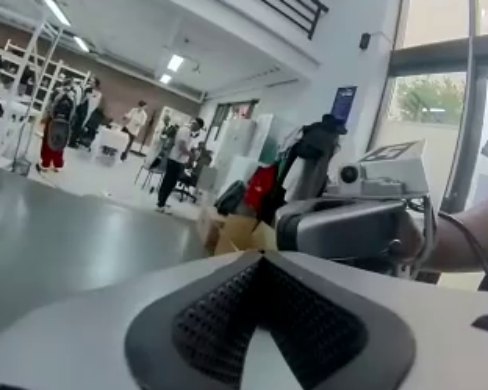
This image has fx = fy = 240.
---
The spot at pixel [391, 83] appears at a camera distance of 2.11 meters.
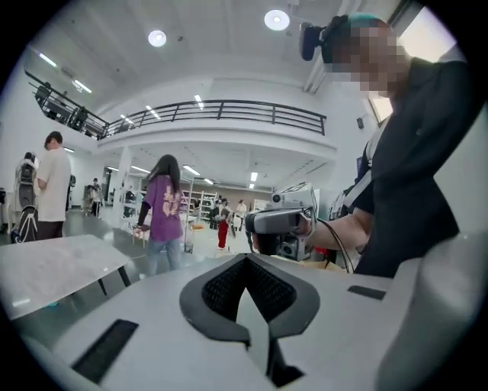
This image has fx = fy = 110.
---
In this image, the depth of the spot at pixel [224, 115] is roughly 2.39 meters.
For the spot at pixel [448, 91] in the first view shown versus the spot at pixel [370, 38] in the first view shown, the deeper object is the spot at pixel [370, 38] in the first view shown.
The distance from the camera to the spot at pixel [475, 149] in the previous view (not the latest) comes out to 1.40 meters.
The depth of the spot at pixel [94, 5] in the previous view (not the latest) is 2.90 meters.
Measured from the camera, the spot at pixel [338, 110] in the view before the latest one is 2.37 meters away.
